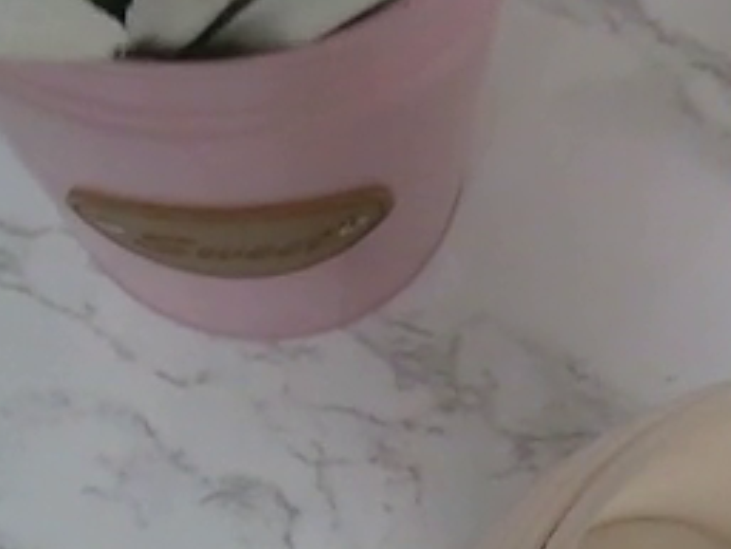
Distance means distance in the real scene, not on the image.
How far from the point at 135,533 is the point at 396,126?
0.144 meters

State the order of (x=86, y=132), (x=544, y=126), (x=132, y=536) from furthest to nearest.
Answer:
(x=544, y=126) → (x=132, y=536) → (x=86, y=132)

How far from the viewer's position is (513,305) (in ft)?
0.996

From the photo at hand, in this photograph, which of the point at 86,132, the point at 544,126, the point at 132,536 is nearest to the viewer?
the point at 86,132

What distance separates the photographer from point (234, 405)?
0.296 meters

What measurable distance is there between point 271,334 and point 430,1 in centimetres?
14.8

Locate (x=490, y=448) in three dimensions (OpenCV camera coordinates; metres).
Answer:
(0.033, 0.046, 0.293)

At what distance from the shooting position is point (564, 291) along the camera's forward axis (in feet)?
0.999

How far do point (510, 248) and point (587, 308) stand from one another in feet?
0.088

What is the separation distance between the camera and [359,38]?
15.5 cm

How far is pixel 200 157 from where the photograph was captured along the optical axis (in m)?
0.179

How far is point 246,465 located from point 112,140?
134 millimetres

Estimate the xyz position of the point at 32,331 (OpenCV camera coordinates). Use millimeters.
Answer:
(-82, 15, 301)

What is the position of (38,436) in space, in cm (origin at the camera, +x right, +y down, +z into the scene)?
(-8.0, 4.1, 29.3)

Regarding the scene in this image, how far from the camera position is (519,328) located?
0.989 ft

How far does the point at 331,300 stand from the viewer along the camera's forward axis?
0.889 ft

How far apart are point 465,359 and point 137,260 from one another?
9.3 cm

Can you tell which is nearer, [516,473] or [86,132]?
[86,132]

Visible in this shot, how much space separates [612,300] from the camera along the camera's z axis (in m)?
0.304

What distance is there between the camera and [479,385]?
29.7 cm

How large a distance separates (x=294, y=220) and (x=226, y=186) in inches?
0.69

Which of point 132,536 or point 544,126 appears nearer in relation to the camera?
point 132,536
